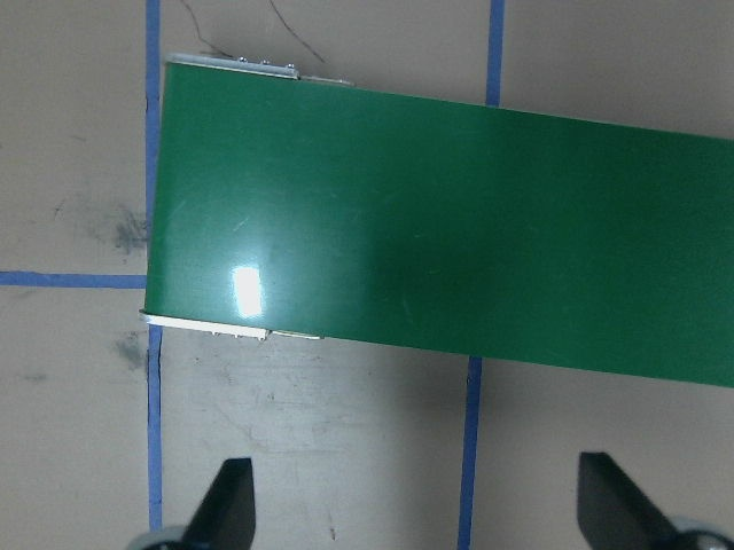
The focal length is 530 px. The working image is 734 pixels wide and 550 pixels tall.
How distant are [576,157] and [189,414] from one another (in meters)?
0.328

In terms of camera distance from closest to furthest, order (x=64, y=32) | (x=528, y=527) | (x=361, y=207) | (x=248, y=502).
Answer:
(x=248, y=502)
(x=361, y=207)
(x=64, y=32)
(x=528, y=527)

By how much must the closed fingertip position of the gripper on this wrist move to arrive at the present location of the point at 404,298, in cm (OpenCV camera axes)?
(0.8, -4.3, 16.5)

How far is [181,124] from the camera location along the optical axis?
0.314m

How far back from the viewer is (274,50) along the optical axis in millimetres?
377

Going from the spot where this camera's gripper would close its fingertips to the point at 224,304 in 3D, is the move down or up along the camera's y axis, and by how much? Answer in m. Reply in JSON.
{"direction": "up", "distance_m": 0.040}

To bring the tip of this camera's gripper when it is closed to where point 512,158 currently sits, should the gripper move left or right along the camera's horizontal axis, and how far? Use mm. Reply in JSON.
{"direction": "right", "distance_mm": 73}

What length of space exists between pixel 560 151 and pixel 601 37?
4.72 inches

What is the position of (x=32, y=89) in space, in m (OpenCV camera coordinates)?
(-0.243, -0.132, 0.378)

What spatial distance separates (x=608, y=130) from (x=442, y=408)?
226mm

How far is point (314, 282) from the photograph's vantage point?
1.064 feet

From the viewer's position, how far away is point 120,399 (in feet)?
1.322

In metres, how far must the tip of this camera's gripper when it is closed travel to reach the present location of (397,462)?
0.264

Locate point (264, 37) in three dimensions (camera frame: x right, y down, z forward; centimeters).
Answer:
(-7.6, -16.8, 37.6)

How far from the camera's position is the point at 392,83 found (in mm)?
379

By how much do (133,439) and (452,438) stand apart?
245mm

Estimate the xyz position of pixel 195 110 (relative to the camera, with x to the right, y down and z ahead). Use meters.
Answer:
(-0.104, -0.097, 0.313)

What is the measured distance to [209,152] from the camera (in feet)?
1.038

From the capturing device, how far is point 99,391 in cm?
40.2

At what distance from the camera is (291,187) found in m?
0.320

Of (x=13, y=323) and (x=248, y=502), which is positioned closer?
(x=248, y=502)

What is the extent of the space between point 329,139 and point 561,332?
18.5 centimetres

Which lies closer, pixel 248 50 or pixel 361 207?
pixel 361 207

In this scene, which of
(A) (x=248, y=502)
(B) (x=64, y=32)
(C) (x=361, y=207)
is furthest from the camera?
(B) (x=64, y=32)

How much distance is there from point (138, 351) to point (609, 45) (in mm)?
411

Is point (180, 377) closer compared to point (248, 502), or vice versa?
point (248, 502)

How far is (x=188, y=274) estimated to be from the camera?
322 mm
